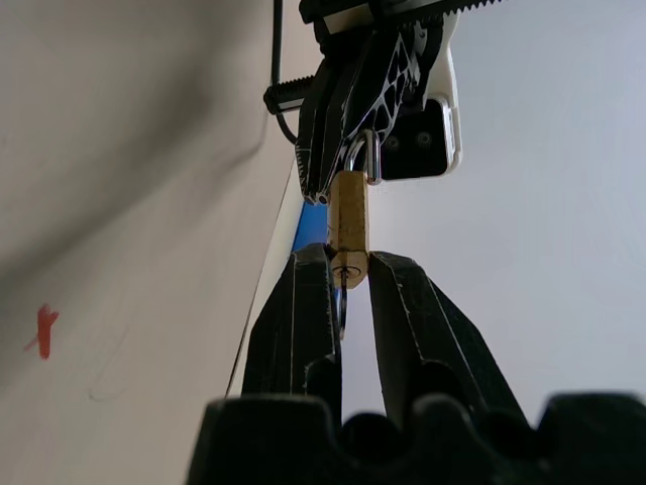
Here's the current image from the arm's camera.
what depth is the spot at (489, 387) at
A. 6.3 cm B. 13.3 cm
A
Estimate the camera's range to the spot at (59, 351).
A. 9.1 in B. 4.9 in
B
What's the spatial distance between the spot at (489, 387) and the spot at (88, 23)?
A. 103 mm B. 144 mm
B
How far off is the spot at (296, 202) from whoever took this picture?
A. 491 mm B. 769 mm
A
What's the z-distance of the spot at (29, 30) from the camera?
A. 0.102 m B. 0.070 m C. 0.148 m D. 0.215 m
A
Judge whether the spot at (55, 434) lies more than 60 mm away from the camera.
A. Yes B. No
A
